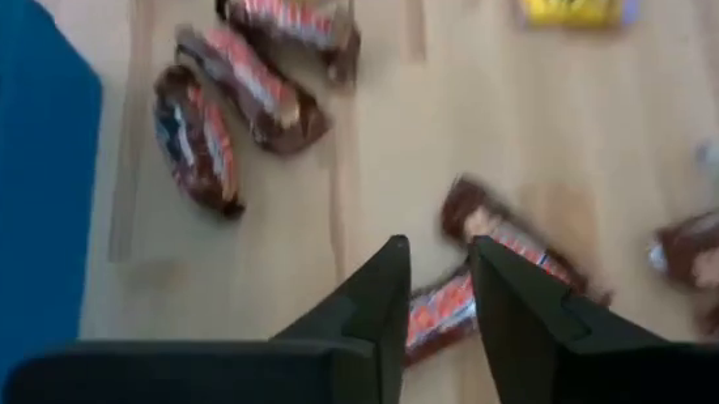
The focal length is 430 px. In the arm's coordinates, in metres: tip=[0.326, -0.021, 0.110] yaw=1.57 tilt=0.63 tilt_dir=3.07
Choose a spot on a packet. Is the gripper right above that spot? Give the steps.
Packet: pixel (192, 135)
Going straight down, the gripper lands at: (414, 277)
Offset right in the picture ~ -0.110 m
Offset up in the picture ~ 0.067 m
Picture right, in the arm's axes = (cos(yaw), sin(yaw)) = (cos(1.57), sin(1.57)) = (0.001, 1.000)
Picture up, in the arm's axes = (-sin(yaw), cos(yaw)) = (-1.000, 0.001)
Move = offset right * picture right + offset up * picture up = -0.110 * (0.001, 1.000) + 0.067 * (-1.000, 0.001) = (-0.067, -0.110) m
New position = tip + move = (0.326, -0.021) + (-0.067, -0.110) = (0.259, -0.131) m
Length of the move = sqrt((-0.067)**2 + (-0.110)**2) = 0.129 m
Lined up (within 0.02 m)? 0.129 >= 0.02, so no
